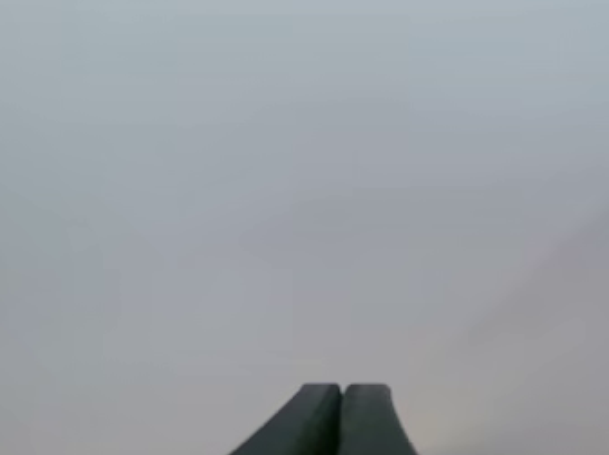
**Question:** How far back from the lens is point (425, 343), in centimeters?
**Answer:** 46 cm

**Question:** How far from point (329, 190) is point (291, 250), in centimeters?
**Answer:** 4 cm

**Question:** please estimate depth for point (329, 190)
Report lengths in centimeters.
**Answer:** 40 cm

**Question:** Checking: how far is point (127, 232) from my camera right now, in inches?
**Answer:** 16 in

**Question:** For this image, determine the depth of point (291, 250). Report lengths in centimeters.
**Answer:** 42 cm

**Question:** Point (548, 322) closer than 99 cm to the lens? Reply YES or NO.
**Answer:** YES

